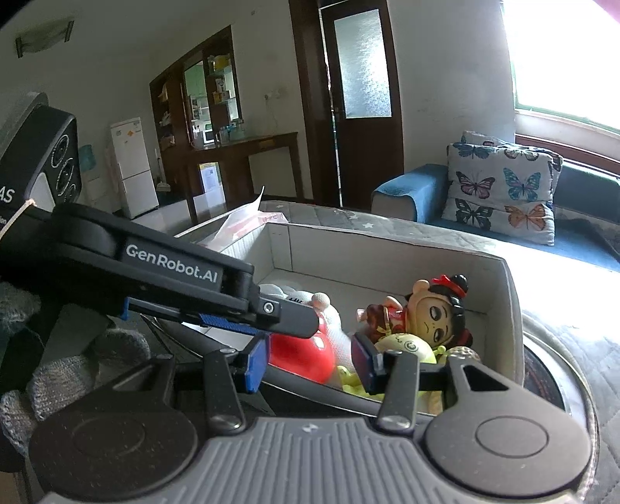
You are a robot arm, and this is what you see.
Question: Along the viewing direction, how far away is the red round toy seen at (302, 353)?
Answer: Along the camera's viewing axis, the red round toy seen at (302, 353) is 17 centimeters out.

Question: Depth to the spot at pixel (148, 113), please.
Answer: From where the picture was taken, the spot at pixel (148, 113) is about 356 centimeters away.

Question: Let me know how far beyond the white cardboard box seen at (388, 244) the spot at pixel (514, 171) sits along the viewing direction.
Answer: The spot at pixel (514, 171) is farther from the camera than the white cardboard box seen at (388, 244) by 81 centimeters.

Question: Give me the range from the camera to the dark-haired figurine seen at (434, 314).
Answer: The dark-haired figurine seen at (434, 314) is at a depth of 21 centimeters.

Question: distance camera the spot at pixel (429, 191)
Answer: From the lens, the spot at pixel (429, 191) is about 124 centimeters away.

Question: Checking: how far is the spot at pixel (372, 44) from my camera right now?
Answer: Measured from the camera, the spot at pixel (372, 44) is 182 centimeters away.

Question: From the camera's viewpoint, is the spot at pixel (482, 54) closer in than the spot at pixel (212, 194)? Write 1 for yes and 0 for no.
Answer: 1

